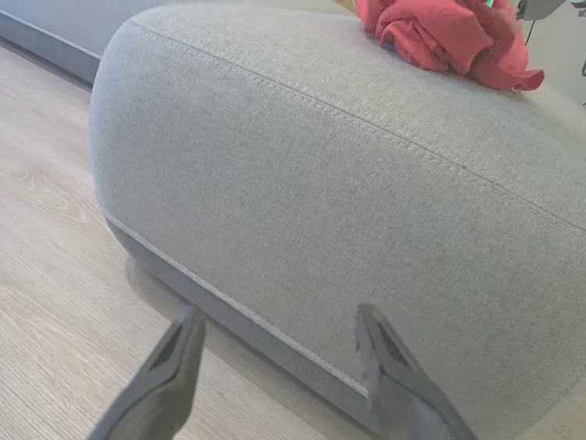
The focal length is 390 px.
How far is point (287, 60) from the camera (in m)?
0.318
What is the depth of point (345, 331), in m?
0.344
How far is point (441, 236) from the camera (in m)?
0.272
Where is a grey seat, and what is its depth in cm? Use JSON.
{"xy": [380, 196], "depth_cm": 28.3}
